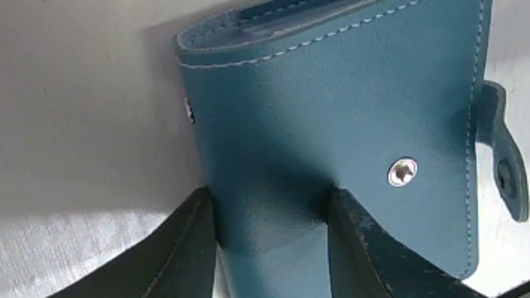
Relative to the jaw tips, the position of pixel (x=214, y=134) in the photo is higher.
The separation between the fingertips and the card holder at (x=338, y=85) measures 3.8 centimetres.
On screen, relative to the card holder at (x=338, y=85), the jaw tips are lower.
